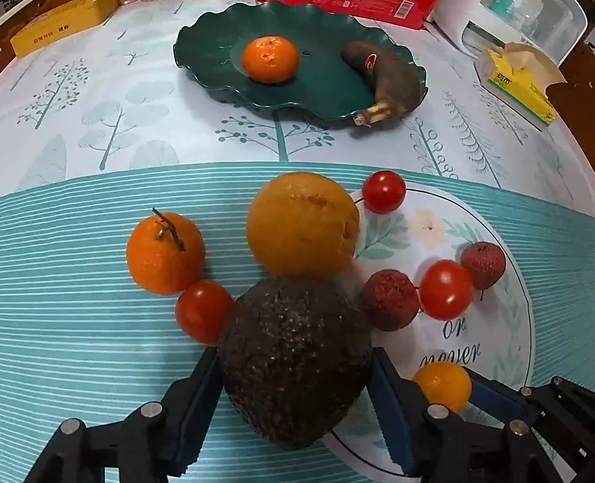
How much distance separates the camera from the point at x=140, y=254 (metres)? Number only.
0.117

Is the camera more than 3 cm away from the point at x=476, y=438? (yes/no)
yes

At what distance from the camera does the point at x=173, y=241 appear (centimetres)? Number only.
12.0

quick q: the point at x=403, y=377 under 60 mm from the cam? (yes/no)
no

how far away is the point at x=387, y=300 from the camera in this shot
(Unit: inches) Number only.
5.3

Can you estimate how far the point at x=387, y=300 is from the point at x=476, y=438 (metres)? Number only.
0.083

